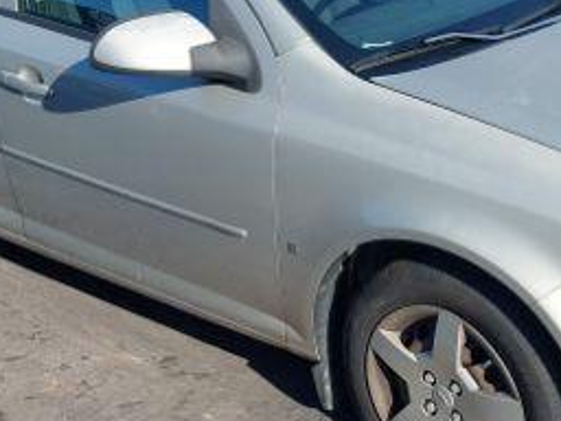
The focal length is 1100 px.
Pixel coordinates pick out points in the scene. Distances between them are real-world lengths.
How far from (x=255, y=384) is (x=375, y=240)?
1.01 meters

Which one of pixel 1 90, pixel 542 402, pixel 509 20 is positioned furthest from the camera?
pixel 1 90

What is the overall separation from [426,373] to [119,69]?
1.11 meters

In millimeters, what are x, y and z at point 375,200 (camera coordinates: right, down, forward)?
(233, -24, 2678)

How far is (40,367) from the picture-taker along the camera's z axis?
12.4 feet

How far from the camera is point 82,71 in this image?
3328 mm

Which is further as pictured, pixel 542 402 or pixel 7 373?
pixel 7 373

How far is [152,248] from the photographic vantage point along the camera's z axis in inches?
134

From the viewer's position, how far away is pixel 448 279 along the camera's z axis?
261 cm

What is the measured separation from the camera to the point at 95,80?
10.8 ft

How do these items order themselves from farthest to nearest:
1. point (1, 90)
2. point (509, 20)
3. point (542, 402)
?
point (1, 90), point (509, 20), point (542, 402)

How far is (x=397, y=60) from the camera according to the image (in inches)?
112

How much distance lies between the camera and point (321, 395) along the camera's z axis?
3.13 metres

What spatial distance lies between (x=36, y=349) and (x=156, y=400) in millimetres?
597

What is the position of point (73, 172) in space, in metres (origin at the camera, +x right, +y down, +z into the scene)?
(-0.64, -0.12, 3.51)

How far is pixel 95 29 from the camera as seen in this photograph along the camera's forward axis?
334 cm

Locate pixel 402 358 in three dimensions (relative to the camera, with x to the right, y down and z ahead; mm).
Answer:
(314, 380, 2825)

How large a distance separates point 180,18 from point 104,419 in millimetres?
1295

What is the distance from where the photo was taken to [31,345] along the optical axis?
393 centimetres

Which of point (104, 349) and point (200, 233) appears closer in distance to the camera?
point (200, 233)

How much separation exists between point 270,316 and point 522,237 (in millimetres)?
963

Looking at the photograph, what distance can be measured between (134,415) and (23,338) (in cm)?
71

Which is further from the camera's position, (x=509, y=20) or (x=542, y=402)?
(x=509, y=20)
